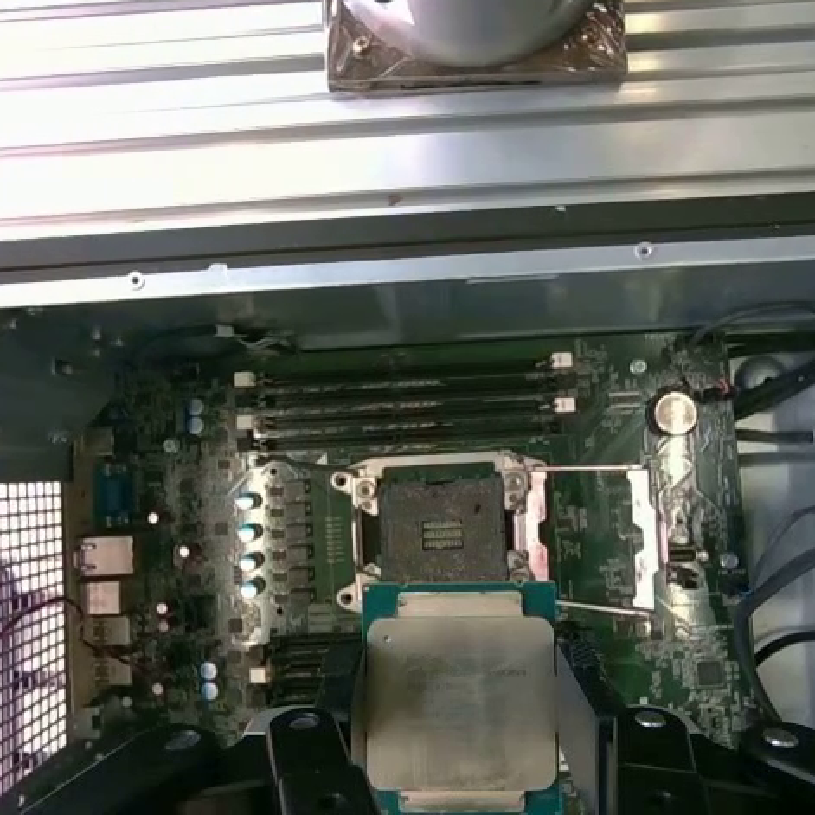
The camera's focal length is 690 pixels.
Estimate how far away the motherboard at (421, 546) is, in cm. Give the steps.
Actual size ≈ 30.3 cm
Edges: (78, 556), (741, 537)
Apparent size = √((741 − 78)² + (556 − 537)²) = 663 px
Depth = focal length × actual size ÷ apparent size = 690 × 30.3 ÷ 663 = 31.5 cm
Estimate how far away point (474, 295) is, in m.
0.246
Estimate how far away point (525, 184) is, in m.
0.364
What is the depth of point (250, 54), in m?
0.373
